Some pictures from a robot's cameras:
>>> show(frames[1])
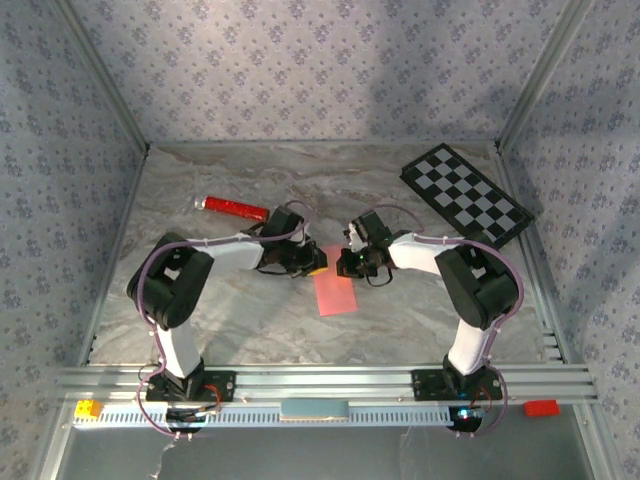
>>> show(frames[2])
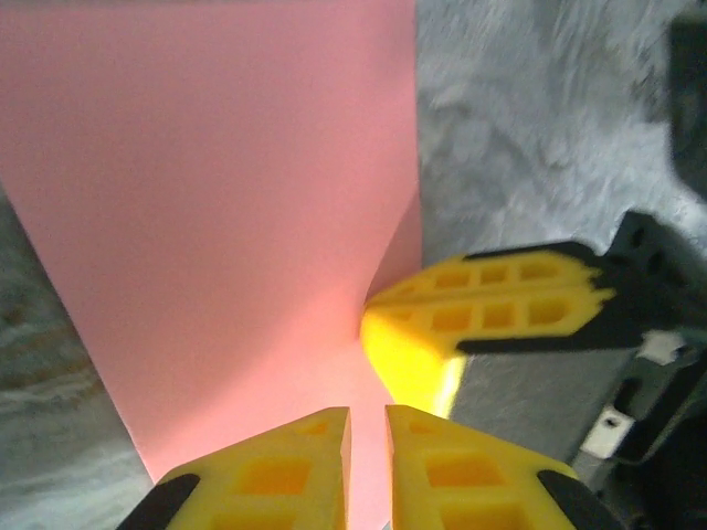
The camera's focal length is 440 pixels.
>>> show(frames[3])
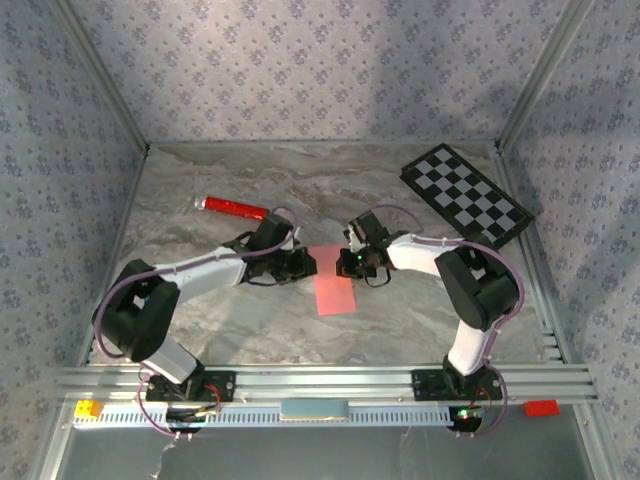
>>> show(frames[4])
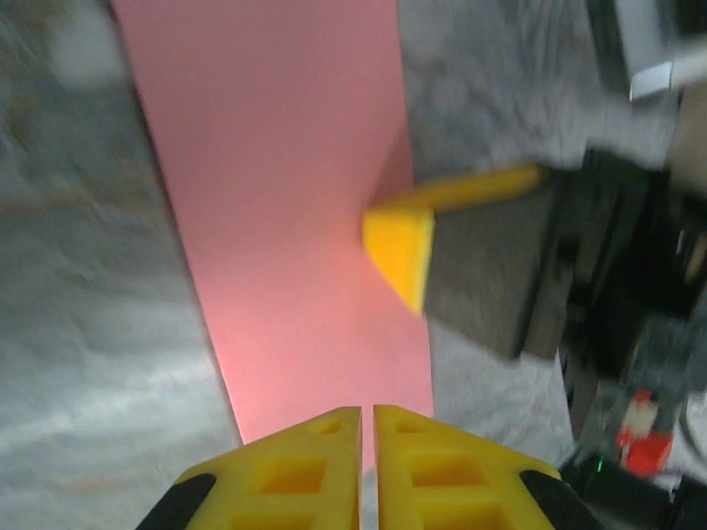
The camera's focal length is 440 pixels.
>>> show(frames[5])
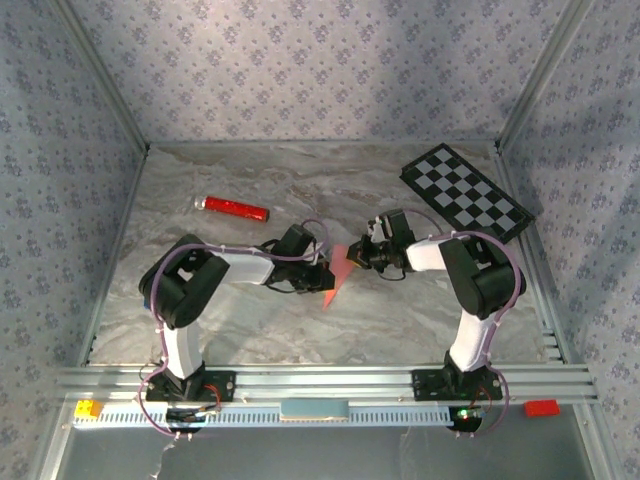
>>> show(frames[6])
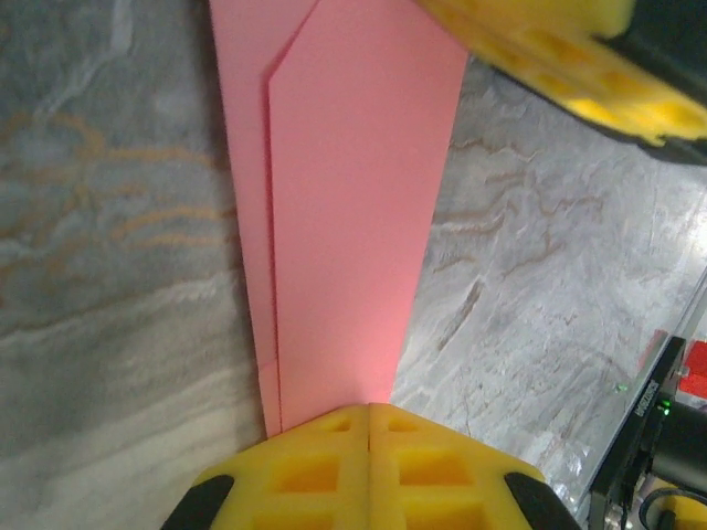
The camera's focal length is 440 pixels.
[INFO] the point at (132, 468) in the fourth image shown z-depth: 13 centimetres
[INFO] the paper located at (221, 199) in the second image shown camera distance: 9 centimetres
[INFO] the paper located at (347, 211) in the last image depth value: 8 centimetres
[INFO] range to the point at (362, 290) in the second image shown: 13 centimetres
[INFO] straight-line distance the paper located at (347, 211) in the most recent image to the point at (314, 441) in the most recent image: 4 centimetres
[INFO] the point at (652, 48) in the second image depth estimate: 26 centimetres
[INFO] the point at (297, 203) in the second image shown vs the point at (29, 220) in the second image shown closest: the point at (29, 220) in the second image shown
